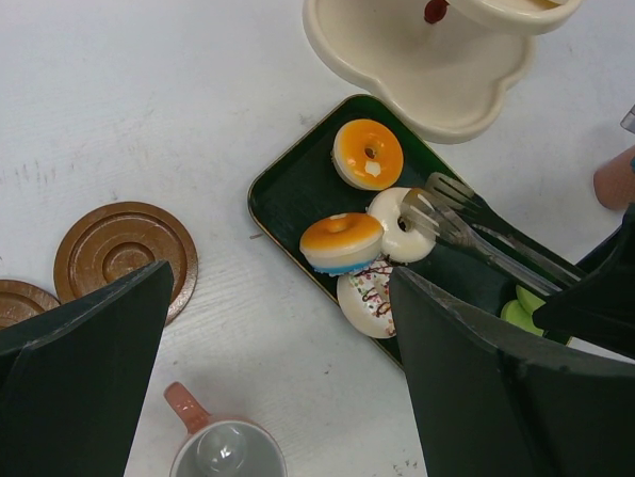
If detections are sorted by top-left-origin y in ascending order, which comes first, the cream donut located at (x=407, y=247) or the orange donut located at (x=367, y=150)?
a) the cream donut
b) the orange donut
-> b
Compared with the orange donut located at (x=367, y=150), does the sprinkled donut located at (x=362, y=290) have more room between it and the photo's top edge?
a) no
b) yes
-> b
